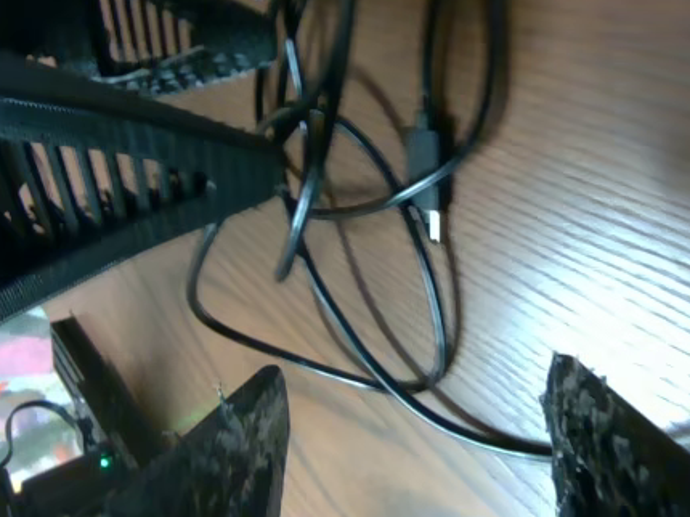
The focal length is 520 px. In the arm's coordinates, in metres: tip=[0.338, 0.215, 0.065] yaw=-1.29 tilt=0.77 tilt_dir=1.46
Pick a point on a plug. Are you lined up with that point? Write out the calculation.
Plug: at (426, 140)
Where the gripper would land, going straight down: (580, 317)
Error right in the picture: about -0.051 m
Error up in the picture: about 0.051 m
Picture right, in the arm's axes = (cos(yaw), sin(yaw)) = (cos(-1.29), sin(-1.29)) = (0.277, -0.961)
Picture up, in the arm's axes = (-sin(yaw), cos(yaw)) = (0.961, 0.277)
Move = error right * picture right + error up * picture up = -0.051 * (0.277, -0.961) + 0.051 * (0.961, 0.277) = (0.035, 0.063) m
New position = tip + move = (0.338, 0.215) + (0.035, 0.063) = (0.373, 0.278) m
Distance to move = sqrt(0.035^2 + 0.063^2) = 0.072 m
Lined up (within 0.02 m)? 0.072 >= 0.02, so no
